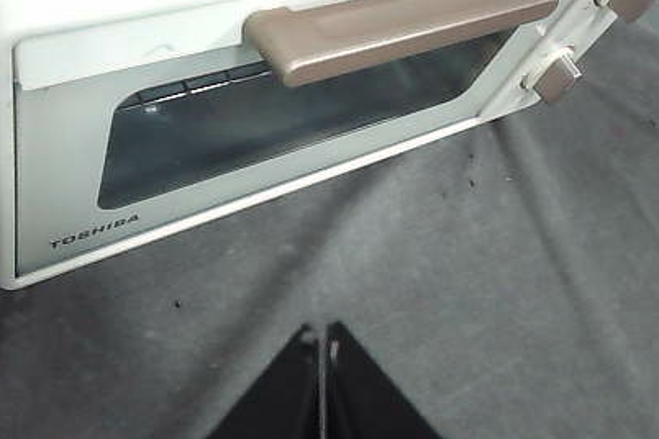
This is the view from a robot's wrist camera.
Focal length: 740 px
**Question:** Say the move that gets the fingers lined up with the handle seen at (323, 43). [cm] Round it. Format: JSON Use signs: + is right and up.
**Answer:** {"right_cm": 0, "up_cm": 2}

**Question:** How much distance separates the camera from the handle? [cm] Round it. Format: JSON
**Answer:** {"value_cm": 25}

